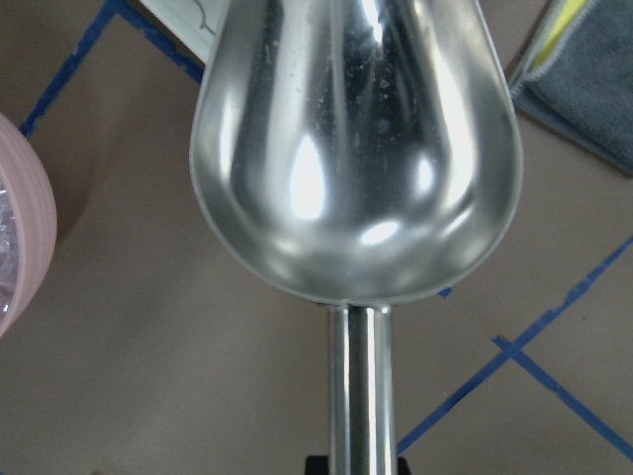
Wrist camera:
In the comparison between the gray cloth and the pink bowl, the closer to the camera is the pink bowl.
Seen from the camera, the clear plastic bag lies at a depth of 31 centimeters.
